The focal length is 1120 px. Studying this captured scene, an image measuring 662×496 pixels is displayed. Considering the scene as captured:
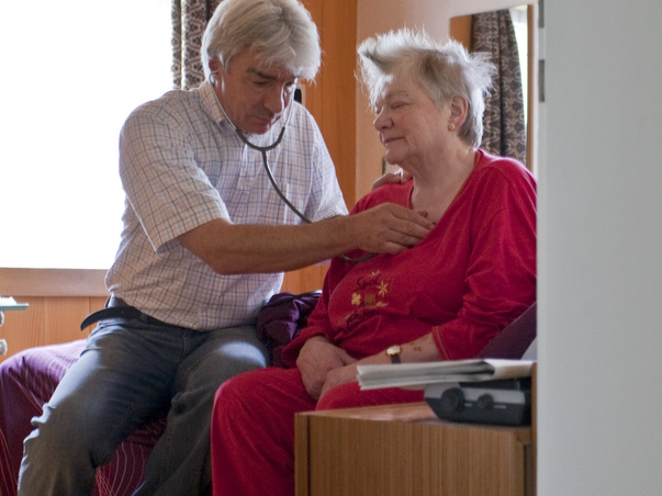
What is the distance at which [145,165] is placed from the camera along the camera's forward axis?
239cm

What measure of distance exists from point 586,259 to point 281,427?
1016 mm

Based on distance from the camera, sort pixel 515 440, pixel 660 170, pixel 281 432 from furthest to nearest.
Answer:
pixel 281 432 → pixel 515 440 → pixel 660 170

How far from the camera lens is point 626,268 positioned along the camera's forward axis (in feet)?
3.62

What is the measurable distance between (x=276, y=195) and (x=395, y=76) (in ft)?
1.61

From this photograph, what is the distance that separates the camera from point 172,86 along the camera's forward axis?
441 centimetres

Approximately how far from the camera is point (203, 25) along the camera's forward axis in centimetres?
442

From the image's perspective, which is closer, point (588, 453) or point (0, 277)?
point (588, 453)

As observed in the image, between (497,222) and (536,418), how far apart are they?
30.9 inches

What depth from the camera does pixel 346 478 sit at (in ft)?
5.15

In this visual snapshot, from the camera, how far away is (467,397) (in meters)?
1.44

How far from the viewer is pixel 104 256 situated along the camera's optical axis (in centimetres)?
422

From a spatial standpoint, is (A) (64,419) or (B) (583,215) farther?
(A) (64,419)

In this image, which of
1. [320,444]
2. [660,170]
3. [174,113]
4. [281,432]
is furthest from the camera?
[174,113]

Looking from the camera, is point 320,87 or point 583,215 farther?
point 320,87

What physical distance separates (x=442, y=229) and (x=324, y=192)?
0.64 m

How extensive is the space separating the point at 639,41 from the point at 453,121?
1137 mm

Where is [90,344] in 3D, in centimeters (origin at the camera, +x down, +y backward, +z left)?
(21, -251, 53)

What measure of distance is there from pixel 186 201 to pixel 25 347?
1937 mm

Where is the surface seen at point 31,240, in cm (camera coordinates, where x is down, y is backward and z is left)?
(-2, -404, 105)

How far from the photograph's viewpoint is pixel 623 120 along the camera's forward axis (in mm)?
1114

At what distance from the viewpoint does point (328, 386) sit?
2042 millimetres

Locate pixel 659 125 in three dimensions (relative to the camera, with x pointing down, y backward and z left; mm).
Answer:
(-121, -1083, -323)
